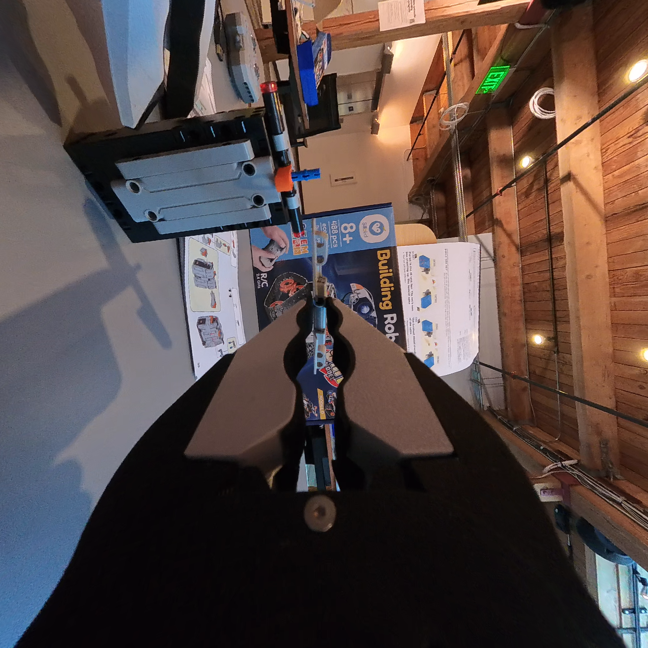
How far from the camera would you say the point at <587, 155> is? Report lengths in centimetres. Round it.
263 centimetres
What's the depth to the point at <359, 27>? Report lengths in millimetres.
2673 millimetres
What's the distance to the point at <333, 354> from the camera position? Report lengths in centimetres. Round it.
11 centimetres
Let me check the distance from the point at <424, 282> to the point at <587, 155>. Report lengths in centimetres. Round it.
349 centimetres
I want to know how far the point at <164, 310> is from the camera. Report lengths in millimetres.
206 millimetres
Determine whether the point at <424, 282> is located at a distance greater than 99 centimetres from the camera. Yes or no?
No
